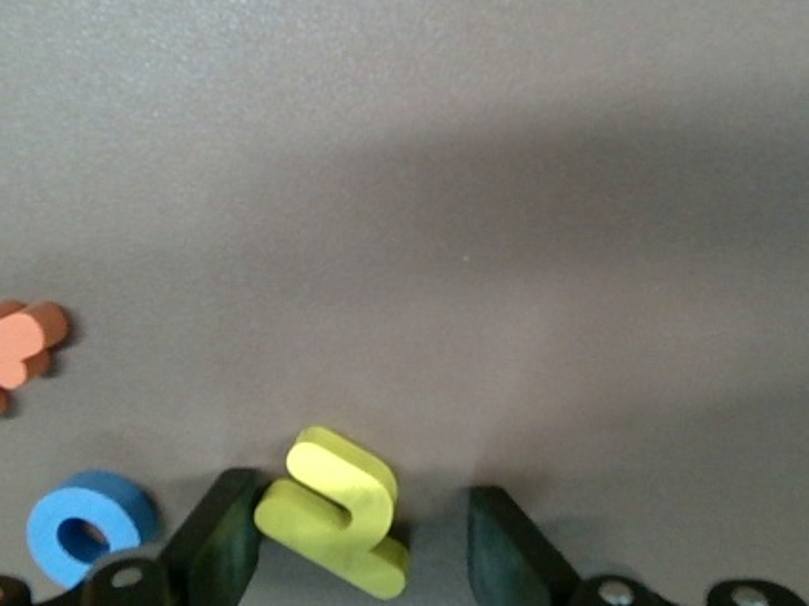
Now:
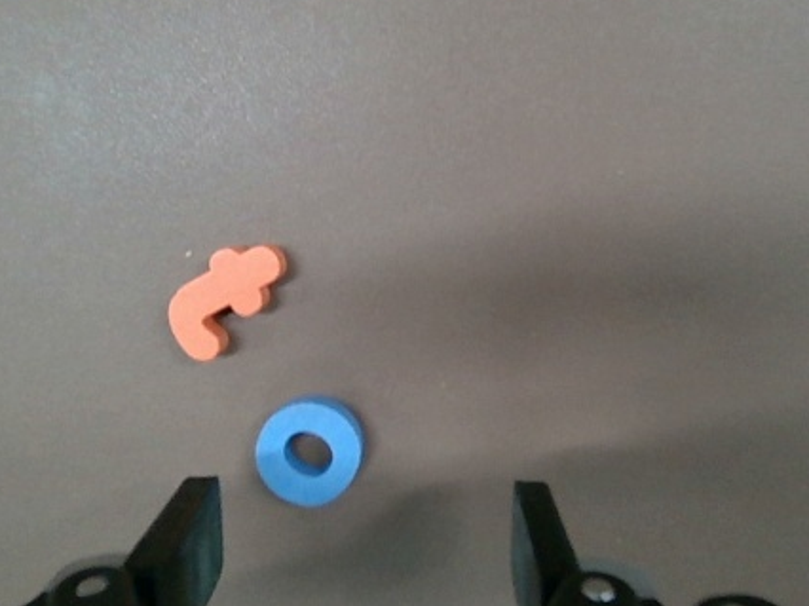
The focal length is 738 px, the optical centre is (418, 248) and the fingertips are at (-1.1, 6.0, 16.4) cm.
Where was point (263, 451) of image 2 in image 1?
[33, 535]
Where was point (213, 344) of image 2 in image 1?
out of view
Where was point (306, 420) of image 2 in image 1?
[79, 506]
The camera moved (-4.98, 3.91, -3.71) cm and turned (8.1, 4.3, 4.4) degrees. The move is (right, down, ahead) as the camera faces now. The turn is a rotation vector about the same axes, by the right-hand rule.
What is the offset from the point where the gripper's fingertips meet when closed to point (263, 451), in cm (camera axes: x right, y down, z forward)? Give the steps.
In image 1: (33, 535)
Lens distortion: small
With the camera's turn undone = (33, 535) rotated by (-8.1, -4.3, -4.4) degrees = (-42, 715)
Disparity in x = -42 − 263 = -305 px
Pixels from centre = -42 − 418 = -460 px
Depth = (focal length × move right − pixels from centre × move ahead) ÷ disparity = (738 × (-4.98) − (-460) × (-3.71)) ÷ (-305) = (-3675.24 − 1706.6) ÷ (-305) = -5381.84 ÷ (-305) = 17.6 cm
Right of the camera = (x − centre x) × depth ÷ focal length = (263 − 418) × 17.6 ÷ 738 = -3.7 cm
Down from the camera = (y − centre y) × depth ÷ focal length = (451 − 248) × 17.6 ÷ 738 = 4.8 cm
From the fingertips = (right, down, depth) − fingertips = (-3.7, 4.8, 17.6) − (-1.1, 6.0, 16.4) = (-2.6, -1.2, 1.2) cm
Between the fingers? maybe
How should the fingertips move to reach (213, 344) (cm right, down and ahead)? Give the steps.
In image 1: out of view, so can't triangulate
Depth ≈ 17.2 cm
Right of the camera = (x − centre x) × depth ÷ focal length = (213 − 418) × 17.2 ÷ 738 = -4.8 cm
Down from the camera = (y − centre y) × depth ÷ focal length = (344 − 248) × 17.2 ÷ 738 = 2.2 cm
From the fingertips = (right, down, depth) − fingertips = (-4.8, 2.2, 17.2) − (-1.1, 6.0, 16.4) = (-3.7, -3.8, 0.8) cm
Between the fingers? no
